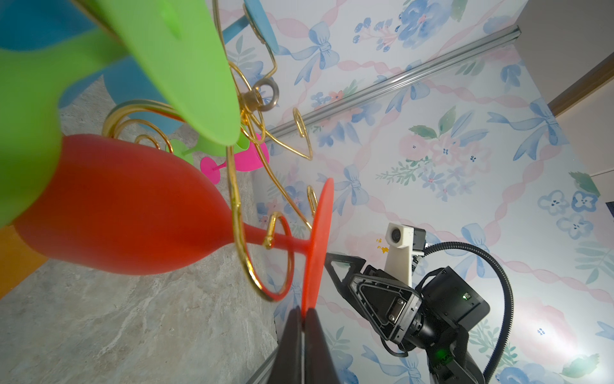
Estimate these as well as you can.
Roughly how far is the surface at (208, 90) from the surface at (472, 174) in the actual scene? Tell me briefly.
Around 0.791 metres, point to point.

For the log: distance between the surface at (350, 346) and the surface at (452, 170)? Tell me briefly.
Around 0.611 metres, point to point.

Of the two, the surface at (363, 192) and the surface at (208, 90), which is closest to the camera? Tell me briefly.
That would be the surface at (208, 90).

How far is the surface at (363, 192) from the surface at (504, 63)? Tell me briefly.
The distance is about 0.564 metres.

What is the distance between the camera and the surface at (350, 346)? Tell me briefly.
0.690 metres or so.

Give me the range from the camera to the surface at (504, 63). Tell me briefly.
Close to 0.668 metres.

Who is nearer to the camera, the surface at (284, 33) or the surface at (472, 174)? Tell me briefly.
That would be the surface at (284, 33).

